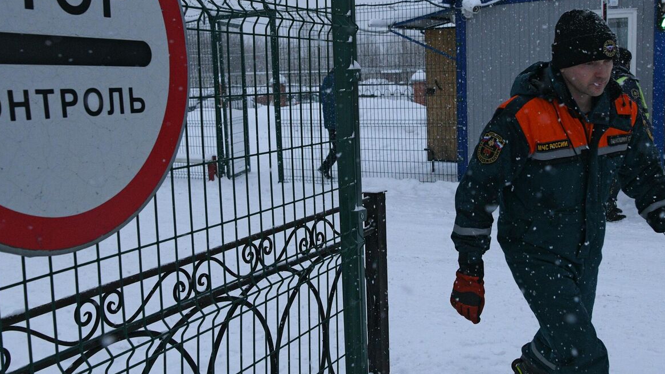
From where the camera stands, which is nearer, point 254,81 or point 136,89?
point 136,89

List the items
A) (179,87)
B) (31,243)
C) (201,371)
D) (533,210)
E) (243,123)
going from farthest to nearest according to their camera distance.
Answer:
(201,371)
(533,210)
(243,123)
(179,87)
(31,243)

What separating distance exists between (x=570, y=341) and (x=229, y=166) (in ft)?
5.34

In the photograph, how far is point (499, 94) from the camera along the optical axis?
9.38 metres

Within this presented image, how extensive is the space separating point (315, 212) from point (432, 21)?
9.06 meters

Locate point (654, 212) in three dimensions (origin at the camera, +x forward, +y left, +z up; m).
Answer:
(2.92, -1.56, -0.13)

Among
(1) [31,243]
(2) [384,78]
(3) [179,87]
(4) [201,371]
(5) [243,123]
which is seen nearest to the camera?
(1) [31,243]

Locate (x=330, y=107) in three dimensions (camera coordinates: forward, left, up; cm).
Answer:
(269, 1, 34)

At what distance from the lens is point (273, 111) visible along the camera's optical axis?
2.82 m

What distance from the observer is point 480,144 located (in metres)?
2.72

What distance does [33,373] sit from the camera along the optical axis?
1627mm

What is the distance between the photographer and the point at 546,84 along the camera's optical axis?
2.71 m

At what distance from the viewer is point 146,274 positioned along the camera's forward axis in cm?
209

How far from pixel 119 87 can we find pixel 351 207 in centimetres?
131

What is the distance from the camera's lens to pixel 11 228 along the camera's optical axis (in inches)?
53.8

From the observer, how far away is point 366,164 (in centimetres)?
1121

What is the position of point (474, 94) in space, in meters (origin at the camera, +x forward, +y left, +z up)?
(9.64, -2.23, 1.44)

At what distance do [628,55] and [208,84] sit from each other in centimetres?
429

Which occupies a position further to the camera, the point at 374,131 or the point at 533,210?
the point at 374,131

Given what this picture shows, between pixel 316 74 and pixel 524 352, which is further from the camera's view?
pixel 524 352

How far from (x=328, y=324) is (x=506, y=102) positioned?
1.27 metres

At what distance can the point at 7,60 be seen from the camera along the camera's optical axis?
4.47 ft

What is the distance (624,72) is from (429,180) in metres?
6.70
